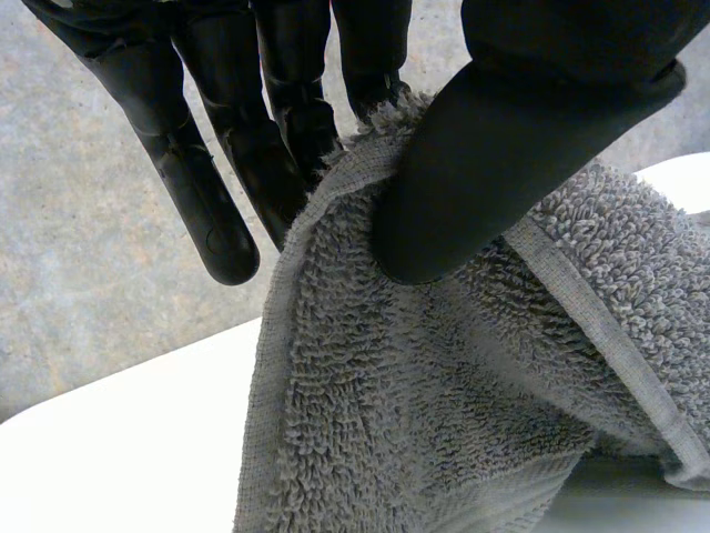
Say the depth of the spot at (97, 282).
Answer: 58.2 centimeters
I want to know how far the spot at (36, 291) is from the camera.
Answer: 56.3 centimeters
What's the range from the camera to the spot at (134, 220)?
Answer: 58.1 centimeters
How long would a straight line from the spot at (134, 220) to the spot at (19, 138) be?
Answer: 15.8 centimeters
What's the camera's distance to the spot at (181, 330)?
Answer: 62.5 centimeters
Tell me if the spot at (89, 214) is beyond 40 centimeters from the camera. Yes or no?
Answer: yes
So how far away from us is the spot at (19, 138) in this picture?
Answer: 52.8 centimeters
